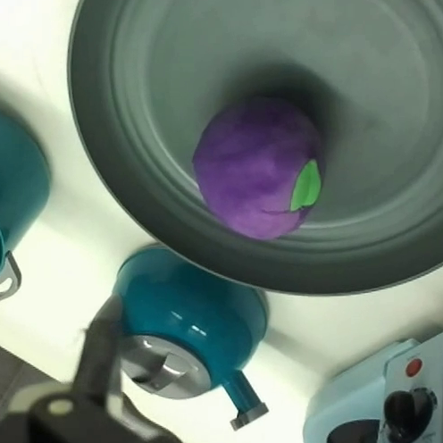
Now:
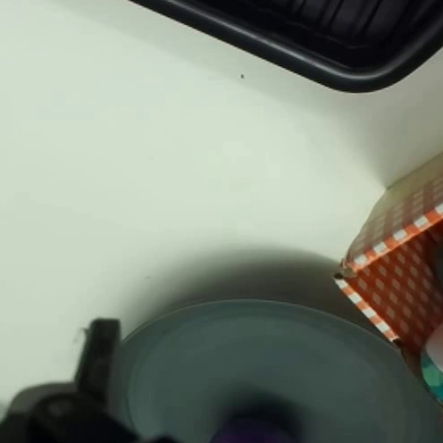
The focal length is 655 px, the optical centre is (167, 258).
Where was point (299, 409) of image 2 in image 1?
[334, 99]
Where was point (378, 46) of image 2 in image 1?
out of view
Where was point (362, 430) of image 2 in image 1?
[408, 139]
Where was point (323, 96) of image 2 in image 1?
out of view
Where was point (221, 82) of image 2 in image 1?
out of view
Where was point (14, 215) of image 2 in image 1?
out of view
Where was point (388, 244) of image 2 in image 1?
out of view
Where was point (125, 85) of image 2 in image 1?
out of view
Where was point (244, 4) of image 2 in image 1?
out of view
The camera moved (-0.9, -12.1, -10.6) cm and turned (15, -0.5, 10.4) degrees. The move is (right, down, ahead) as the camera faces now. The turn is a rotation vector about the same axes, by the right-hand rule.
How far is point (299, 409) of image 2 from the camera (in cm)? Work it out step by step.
In image 1: (334, 99)
Lens distortion: small
Corrected for the turn = (334, 99) rotated by (-15, 0.5, -10.4) degrees = (319, 245)
Disparity in y = 245 - 409 = -164 px
Pixels from centre = 245 - 258 = -13 px
Depth = (focal length * move down - pixels from centre * move ahead) / disparity = (655 * (-12.1) - (-13) * (-10.6)) / (-164) = (-7925.5 - 137.8) / (-164) = -8063.3 / (-164) = 49.2 cm
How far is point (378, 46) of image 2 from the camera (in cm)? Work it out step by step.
In image 1: out of view, so can't triangulate
Depth: about 33.9 cm
